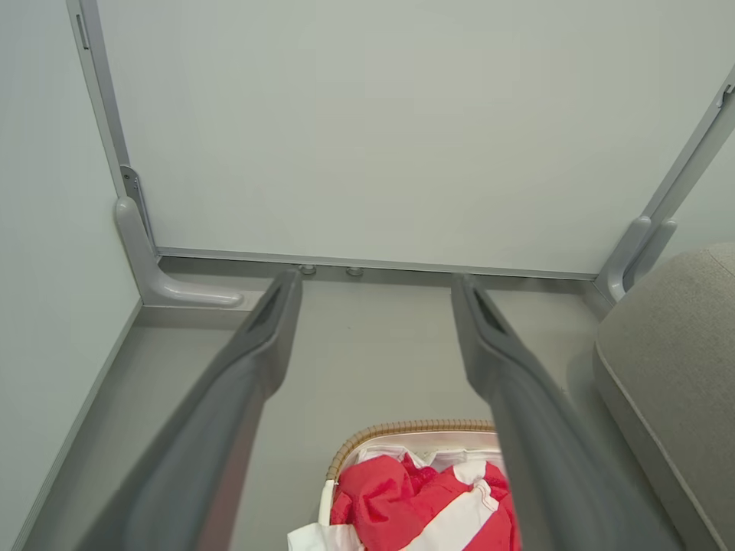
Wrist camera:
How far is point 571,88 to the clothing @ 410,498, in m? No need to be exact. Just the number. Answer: 0.61
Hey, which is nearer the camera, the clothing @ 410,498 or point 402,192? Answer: clothing @ 410,498
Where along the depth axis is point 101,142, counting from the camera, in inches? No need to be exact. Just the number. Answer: 17
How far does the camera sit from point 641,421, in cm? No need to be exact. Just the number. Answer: 51
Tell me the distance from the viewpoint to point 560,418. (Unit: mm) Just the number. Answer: 65
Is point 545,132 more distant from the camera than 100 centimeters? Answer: no
